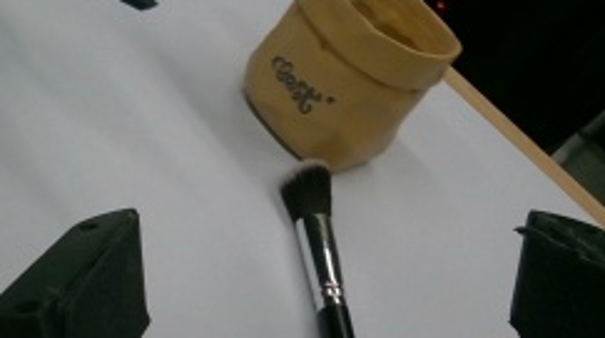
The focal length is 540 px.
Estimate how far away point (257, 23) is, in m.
0.351
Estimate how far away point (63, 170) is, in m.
0.201
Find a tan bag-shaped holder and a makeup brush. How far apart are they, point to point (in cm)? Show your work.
Tan bag-shaped holder: pixel (352, 58), depth ≈ 22.9 cm
Makeup brush: pixel (307, 182), depth ≈ 23.6 cm
Difference across the image ≈ 5.6 cm
Depth difference = 23.6 − 22.9 = 0.7 cm
Distance = √(difference across the image² + depth difference²) = √(5.6² + 0.7²) = 5.6 cm
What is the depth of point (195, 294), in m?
0.190
